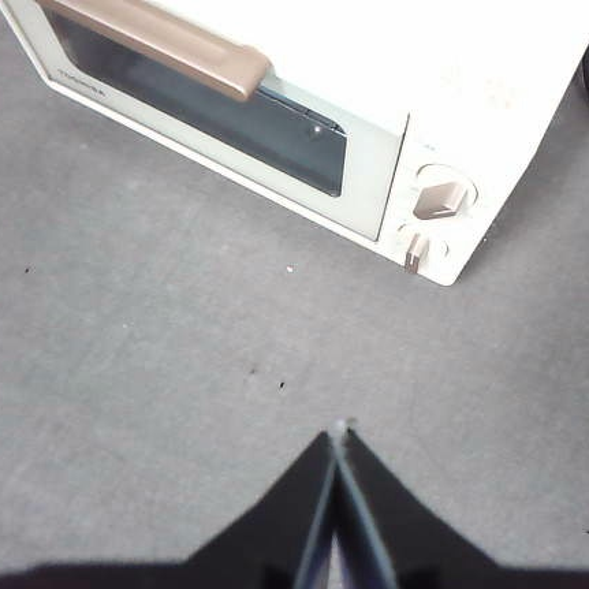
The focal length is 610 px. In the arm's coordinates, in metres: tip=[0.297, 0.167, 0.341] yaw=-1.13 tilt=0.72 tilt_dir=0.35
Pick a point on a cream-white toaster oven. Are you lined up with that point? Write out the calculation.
Cream-white toaster oven: pixel (390, 122)
Spot straight below the gripper: (299, 517)
Error right in the picture ≈ 0.035 m
Error up in the picture ≈ 0.190 m
Picture right, in the arm's axes = (cos(yaw), sin(yaw)) = (cos(-1.13), sin(-1.13)) = (0.427, -0.904)
Picture up, in the arm's axes = (-sin(yaw), cos(yaw)) = (0.904, 0.427)
Move = error right × picture right + error up × picture up = 0.035 × (0.427, -0.904) + 0.190 × (0.904, 0.427) = (0.187, 0.049) m
Target = tip + move = (0.297, 0.167) + (0.187, 0.049) = (0.484, 0.216) m
Length of the move = √(0.187² + 0.049²) = 0.193 m
Lined up (within 0.02 m)? 0.193 ≥ 0.02, so no
